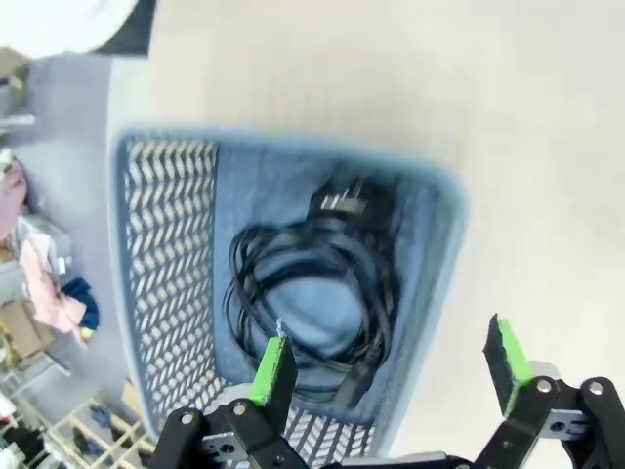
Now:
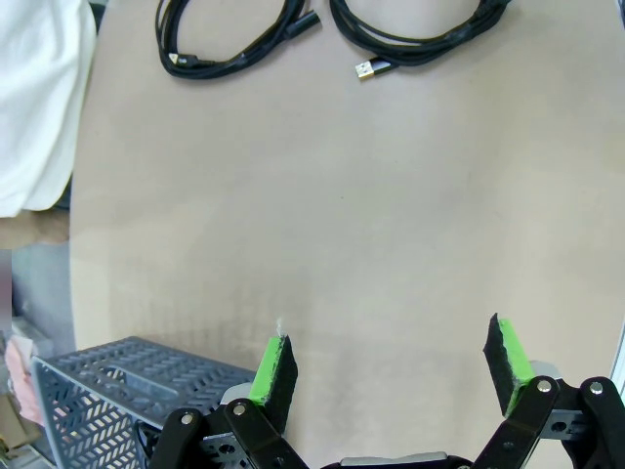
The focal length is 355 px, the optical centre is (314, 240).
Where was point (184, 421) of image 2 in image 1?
on the gripper
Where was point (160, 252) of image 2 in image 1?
[289, 30]
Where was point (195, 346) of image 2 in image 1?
[327, 133]
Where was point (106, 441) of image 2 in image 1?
[184, 275]
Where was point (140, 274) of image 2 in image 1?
[256, 58]
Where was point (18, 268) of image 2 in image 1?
[34, 165]
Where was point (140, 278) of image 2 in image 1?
[255, 63]
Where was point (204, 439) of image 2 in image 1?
on the gripper
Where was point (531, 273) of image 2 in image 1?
out of view
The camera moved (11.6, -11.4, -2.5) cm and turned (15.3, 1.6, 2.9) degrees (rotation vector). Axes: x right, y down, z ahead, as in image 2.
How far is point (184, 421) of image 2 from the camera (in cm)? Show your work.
Match in image 1: it moves with the camera, so can't triangulate
Depth by eye ≈ 8.8 cm
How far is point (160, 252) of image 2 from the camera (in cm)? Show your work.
Match in image 1: (289, 30)
Lens distortion: too large to triangulate
Depth by eye ≈ 33.0 cm
